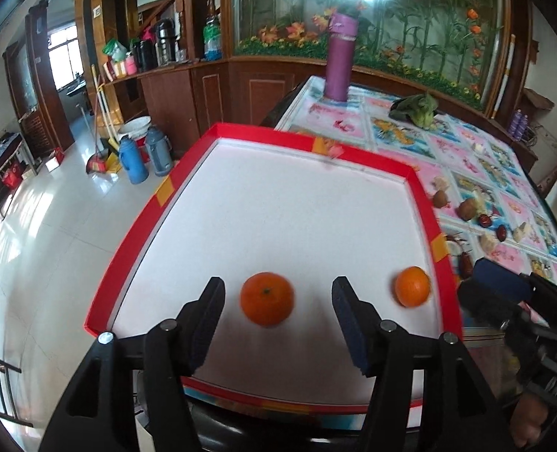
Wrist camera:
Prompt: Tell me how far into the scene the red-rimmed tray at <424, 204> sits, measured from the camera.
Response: 21.3 centimeters.

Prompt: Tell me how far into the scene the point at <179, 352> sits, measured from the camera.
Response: 6.1 centimeters.

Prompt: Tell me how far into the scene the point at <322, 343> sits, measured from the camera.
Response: 13.5 centimeters.

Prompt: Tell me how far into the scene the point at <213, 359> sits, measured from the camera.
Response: 12.3 centimeters.

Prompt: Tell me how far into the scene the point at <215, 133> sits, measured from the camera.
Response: 25.8 centimeters.

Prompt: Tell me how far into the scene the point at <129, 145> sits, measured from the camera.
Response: 119.6 centimeters.

